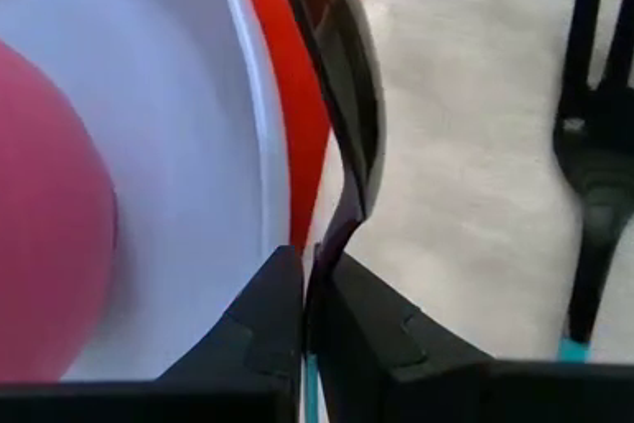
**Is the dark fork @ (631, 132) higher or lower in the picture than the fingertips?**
higher

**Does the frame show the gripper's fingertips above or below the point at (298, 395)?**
above

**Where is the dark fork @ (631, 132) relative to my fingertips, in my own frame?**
6.7 cm right, 2.6 cm up and 0.8 cm forward

